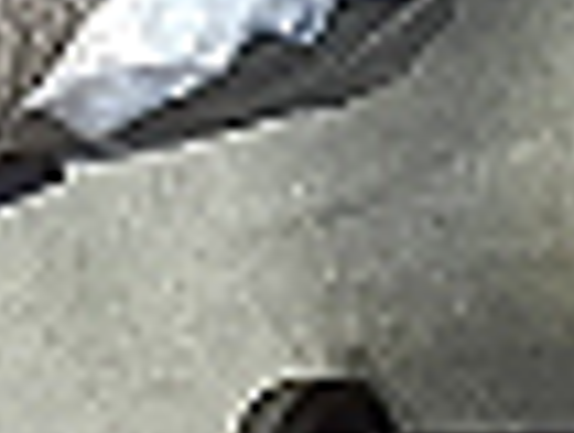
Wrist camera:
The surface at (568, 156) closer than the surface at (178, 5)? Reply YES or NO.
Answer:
NO.
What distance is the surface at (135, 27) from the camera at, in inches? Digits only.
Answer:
20.1
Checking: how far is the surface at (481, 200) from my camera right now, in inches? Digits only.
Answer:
27.2
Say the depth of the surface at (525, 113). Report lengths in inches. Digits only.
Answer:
25.2
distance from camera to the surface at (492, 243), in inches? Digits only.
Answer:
27.5
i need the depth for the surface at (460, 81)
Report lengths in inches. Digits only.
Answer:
26.4
